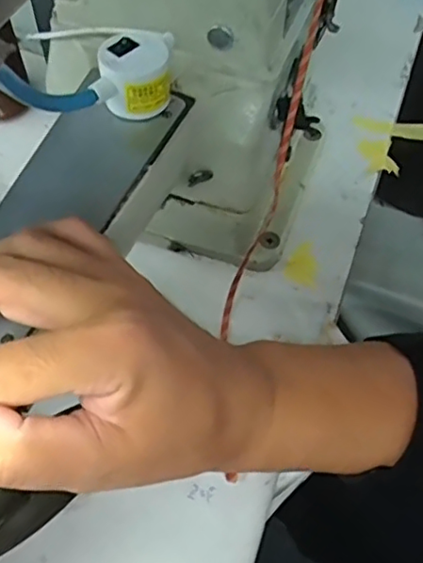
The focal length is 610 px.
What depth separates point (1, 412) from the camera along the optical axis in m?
0.21

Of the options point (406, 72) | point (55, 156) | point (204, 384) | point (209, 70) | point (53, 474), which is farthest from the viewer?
point (406, 72)

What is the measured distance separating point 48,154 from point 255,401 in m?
0.16

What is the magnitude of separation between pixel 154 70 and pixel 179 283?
0.16 m

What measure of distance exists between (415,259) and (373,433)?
447 millimetres

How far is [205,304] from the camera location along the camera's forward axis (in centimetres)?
41.9

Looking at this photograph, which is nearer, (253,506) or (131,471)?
(131,471)

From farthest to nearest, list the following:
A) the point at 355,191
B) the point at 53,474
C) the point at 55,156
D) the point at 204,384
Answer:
1. the point at 355,191
2. the point at 55,156
3. the point at 204,384
4. the point at 53,474

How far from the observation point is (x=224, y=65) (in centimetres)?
34.4

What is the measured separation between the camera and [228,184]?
1.280ft

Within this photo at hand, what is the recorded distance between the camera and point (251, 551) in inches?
13.47

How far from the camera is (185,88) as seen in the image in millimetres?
341

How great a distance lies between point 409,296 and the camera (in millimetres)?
682

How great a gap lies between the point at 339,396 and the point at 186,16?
0.22m

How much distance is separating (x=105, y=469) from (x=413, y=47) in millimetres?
519

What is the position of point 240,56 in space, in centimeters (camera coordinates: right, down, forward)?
(1.6, -12.6, 33.6)

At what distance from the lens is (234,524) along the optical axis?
0.35 meters

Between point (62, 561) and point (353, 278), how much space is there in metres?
0.45

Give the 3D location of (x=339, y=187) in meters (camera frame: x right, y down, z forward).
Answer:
(0.106, -0.078, 0.502)

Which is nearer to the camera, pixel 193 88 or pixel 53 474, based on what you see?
pixel 53 474

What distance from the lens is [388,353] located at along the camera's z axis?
0.29 metres

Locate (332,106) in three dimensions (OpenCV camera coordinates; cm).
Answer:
(11.0, -15.9, 54.8)

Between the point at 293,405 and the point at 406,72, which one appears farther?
the point at 406,72
